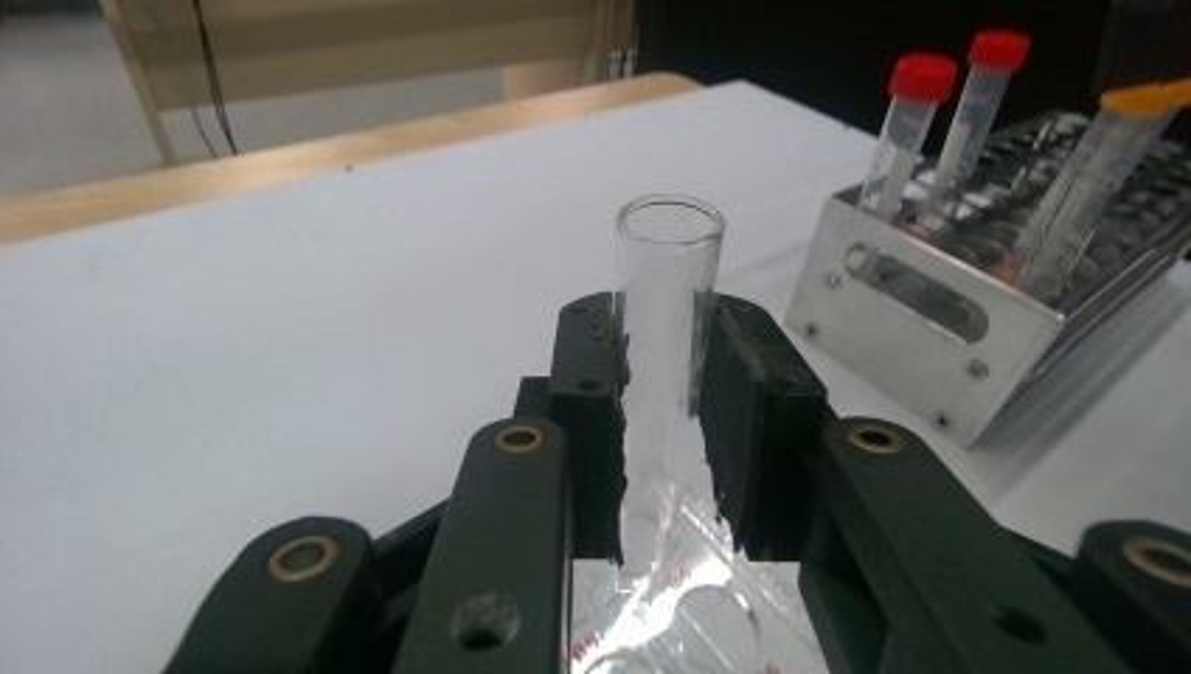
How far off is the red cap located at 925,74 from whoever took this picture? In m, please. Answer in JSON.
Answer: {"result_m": 0.222}
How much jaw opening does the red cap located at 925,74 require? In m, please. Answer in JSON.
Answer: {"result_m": 0.021}
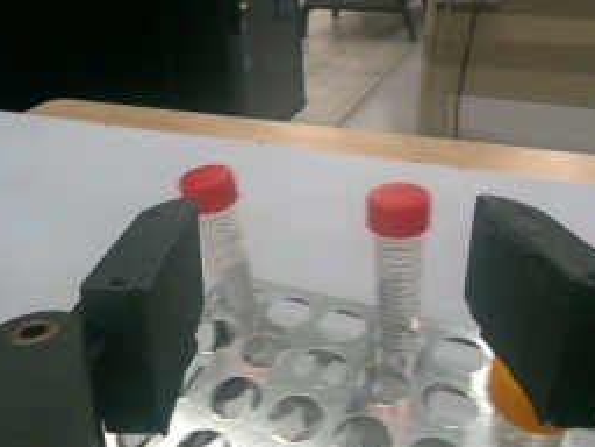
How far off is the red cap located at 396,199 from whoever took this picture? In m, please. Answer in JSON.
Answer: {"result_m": 0.165}
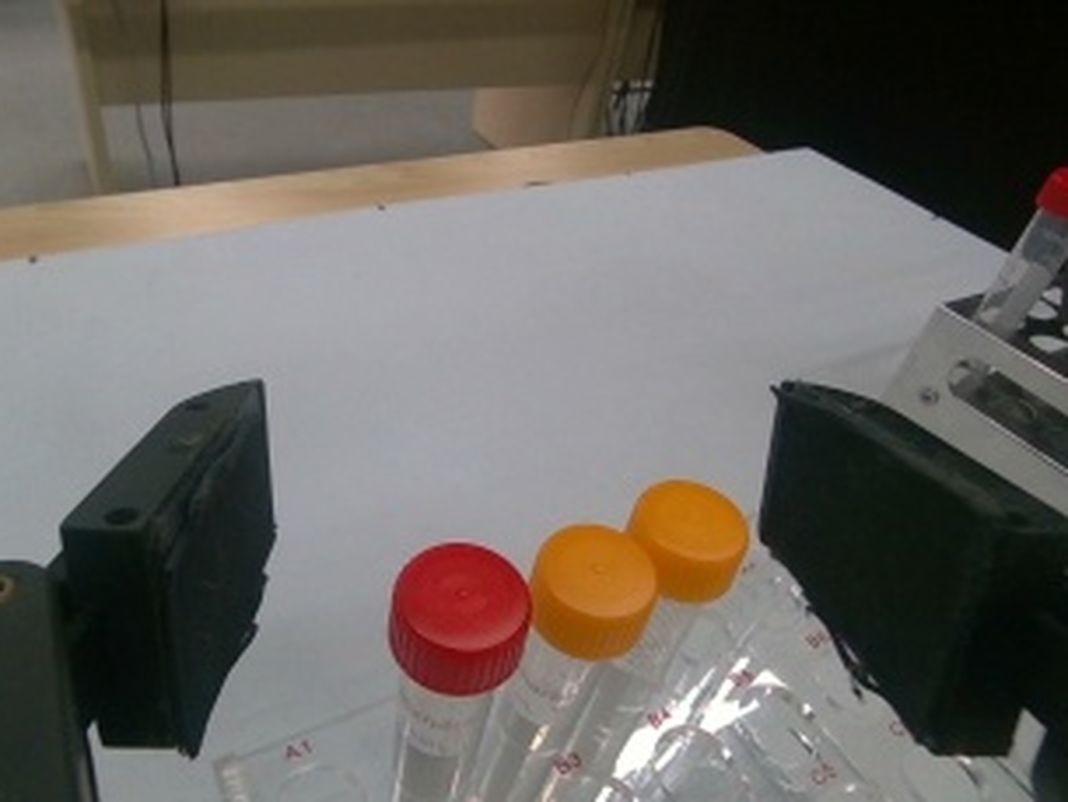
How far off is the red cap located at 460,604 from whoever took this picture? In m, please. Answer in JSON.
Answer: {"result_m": 0.112}
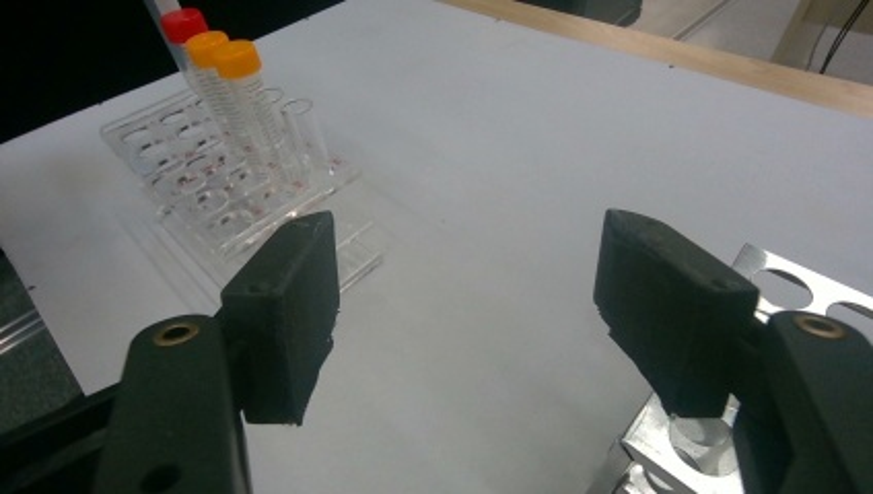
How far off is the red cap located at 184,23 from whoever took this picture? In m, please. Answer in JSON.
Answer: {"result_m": 0.233}
